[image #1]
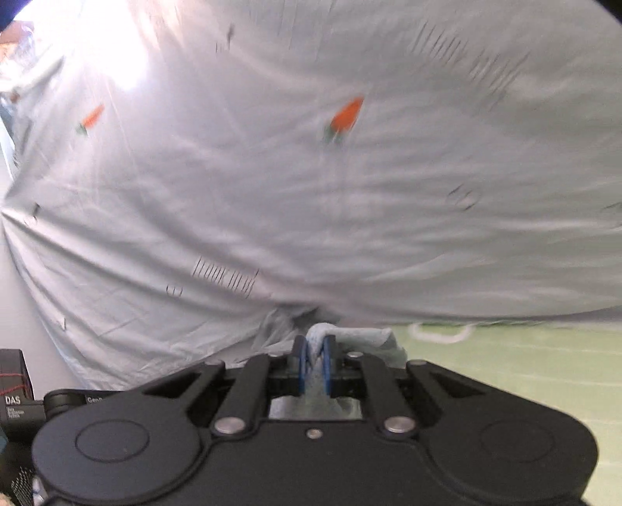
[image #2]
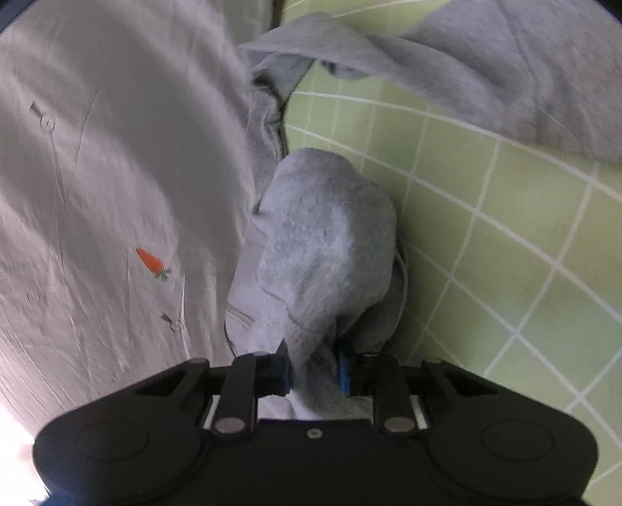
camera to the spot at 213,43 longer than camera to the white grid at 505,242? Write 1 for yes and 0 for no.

1

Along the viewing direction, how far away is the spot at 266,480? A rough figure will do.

~4 centimeters

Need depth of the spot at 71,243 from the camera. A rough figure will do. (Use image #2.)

~29 centimeters

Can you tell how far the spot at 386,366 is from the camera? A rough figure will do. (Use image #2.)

~9 centimeters

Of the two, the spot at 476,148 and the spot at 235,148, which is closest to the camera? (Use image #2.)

The spot at 476,148

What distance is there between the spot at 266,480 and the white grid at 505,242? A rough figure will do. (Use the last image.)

~13 centimeters

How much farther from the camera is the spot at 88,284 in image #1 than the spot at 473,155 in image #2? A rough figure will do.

23 centimeters

